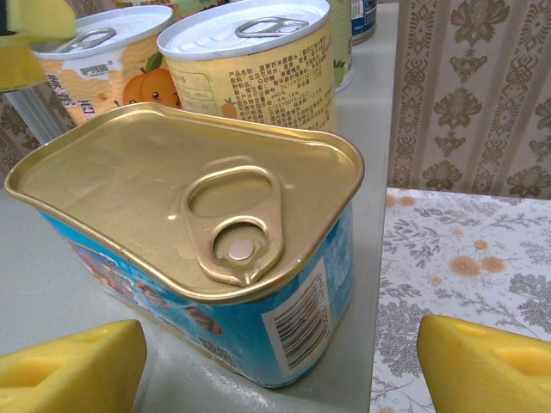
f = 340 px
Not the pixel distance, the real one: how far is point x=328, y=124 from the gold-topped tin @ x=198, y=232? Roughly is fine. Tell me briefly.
That's roughly 4 inches.

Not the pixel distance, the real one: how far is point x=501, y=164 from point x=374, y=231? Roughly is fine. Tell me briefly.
That's roughly 23 inches.

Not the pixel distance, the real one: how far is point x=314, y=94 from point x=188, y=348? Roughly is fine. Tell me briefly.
That's roughly 4 inches.

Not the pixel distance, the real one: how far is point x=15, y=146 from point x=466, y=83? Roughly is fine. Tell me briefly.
That's roughly 38 inches.

